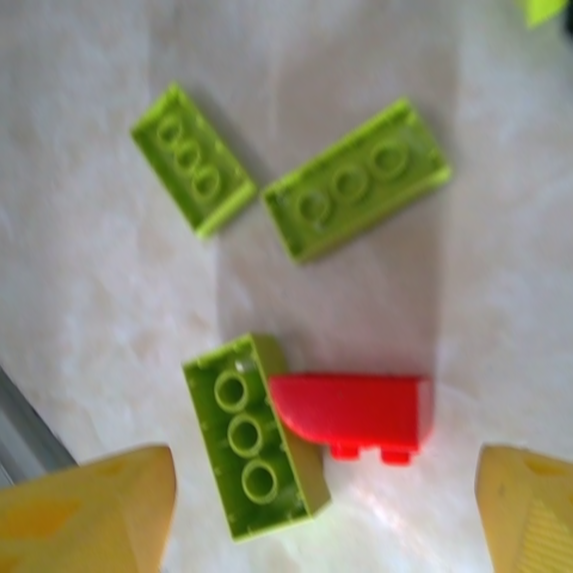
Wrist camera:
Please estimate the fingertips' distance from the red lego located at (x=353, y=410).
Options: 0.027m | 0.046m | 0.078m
0.046m
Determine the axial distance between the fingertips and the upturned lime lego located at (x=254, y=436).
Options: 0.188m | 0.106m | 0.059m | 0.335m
0.059m
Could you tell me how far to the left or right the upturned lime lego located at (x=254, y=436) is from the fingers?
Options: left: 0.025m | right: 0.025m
left: 0.025m
